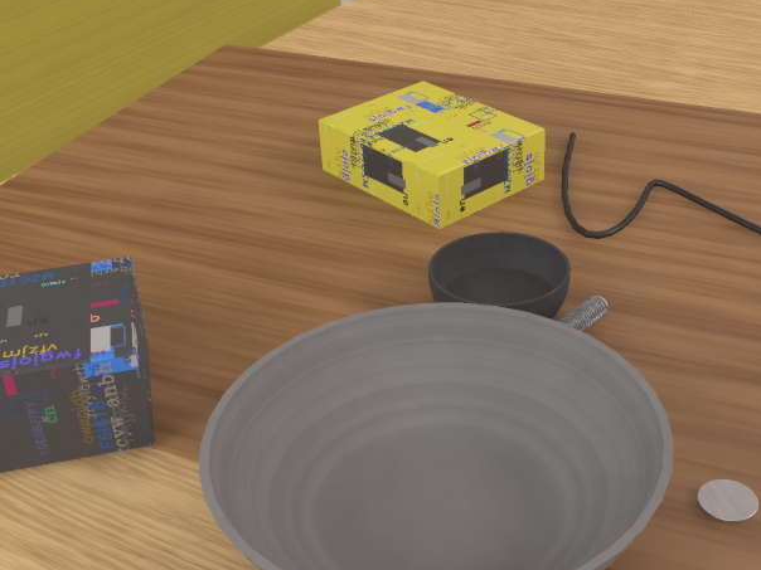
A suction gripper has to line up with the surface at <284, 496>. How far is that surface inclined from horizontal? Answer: 37 deg
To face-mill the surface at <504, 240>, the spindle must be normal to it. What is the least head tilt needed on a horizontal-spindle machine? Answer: 3 deg
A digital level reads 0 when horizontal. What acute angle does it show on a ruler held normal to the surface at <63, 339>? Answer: 90 deg
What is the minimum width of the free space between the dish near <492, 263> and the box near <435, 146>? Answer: 40 mm
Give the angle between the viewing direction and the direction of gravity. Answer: 58 deg
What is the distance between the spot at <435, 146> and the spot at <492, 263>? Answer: 79 mm
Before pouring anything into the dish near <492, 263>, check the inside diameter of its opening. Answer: 57 mm
